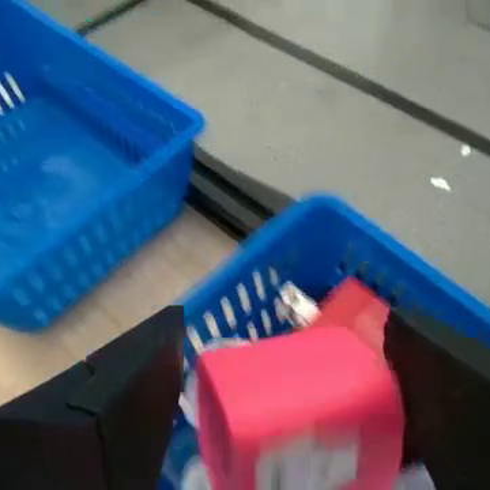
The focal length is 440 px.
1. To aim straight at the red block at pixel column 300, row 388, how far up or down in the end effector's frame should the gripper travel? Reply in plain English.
Offset is 0.6 cm down.
